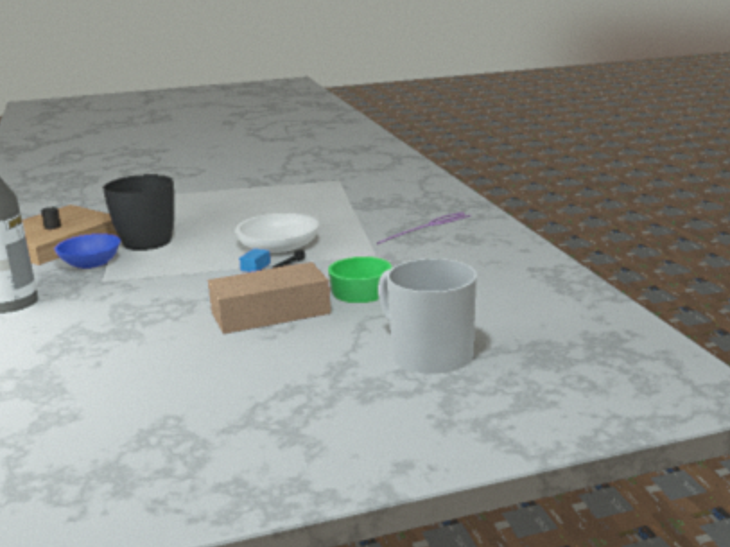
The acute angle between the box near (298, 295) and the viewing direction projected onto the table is 71 degrees.
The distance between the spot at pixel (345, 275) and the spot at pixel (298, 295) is 0.11 m.
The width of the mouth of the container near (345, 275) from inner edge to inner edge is 0.07 m.
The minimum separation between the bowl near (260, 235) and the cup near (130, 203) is 0.09 m.
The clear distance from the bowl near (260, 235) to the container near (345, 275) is 0.11 m.
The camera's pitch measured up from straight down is 68 degrees.
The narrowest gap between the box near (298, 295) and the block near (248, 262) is 0.10 m.
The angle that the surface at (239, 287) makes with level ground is 2 degrees.
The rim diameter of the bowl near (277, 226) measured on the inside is 0.10 m.
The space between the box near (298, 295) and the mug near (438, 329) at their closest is 0.08 m.
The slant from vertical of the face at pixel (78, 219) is 90 degrees.
